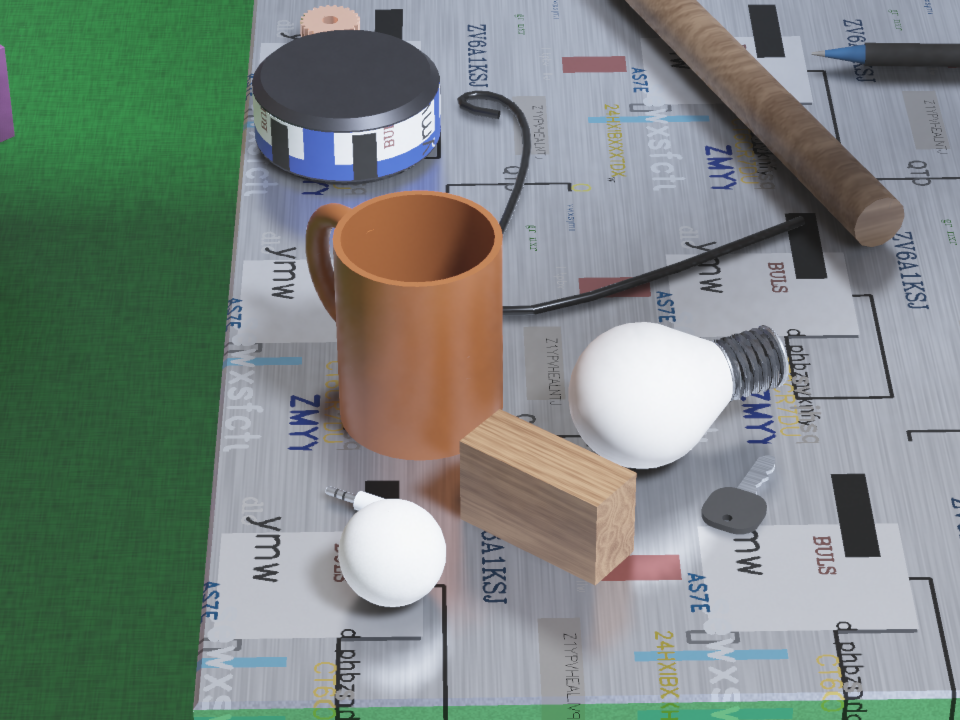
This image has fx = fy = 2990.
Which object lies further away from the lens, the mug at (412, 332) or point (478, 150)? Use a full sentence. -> Ranking the mug at (412, 332) and point (478, 150) by depth, the farther comes out as point (478, 150).
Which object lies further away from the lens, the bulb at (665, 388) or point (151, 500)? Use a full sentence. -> Ranking the bulb at (665, 388) and point (151, 500) by depth, the farther comes out as point (151, 500).
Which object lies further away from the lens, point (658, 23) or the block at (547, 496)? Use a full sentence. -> Ranking point (658, 23) and the block at (547, 496) by depth, the farther comes out as point (658, 23).
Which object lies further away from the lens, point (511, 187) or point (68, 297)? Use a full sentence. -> Ranking point (511, 187) and point (68, 297) by depth, the farther comes out as point (68, 297).
